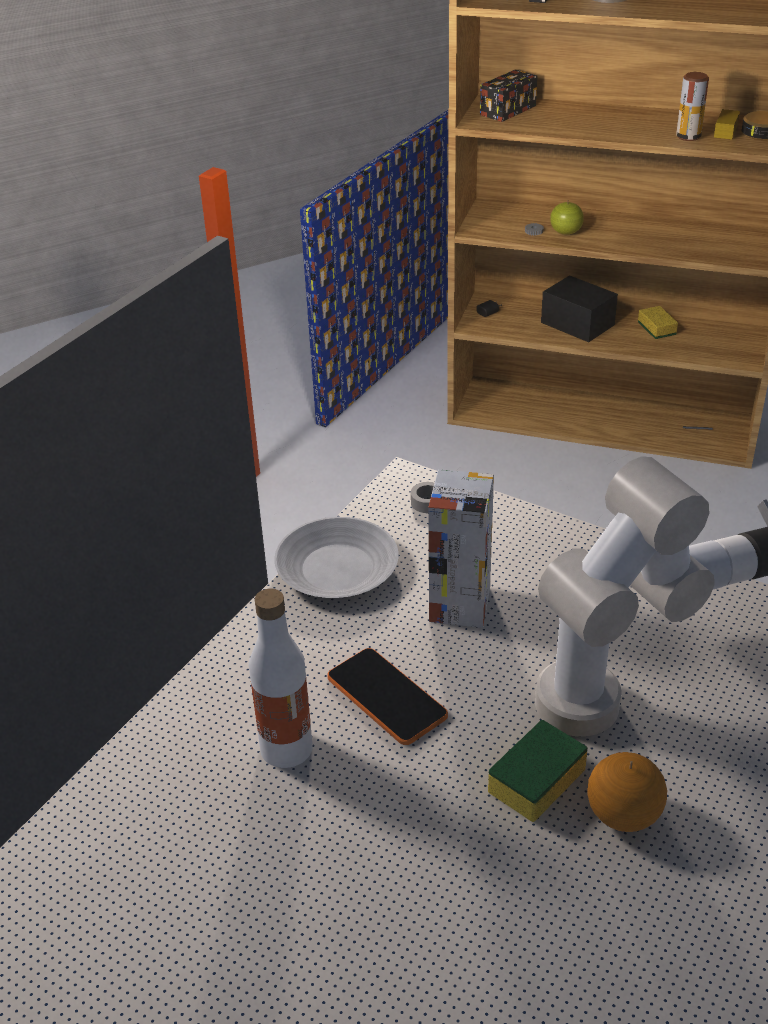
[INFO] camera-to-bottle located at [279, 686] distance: 1.3 meters
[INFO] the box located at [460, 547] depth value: 1.5 meters
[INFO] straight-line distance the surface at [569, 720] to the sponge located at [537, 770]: 0.1 meters
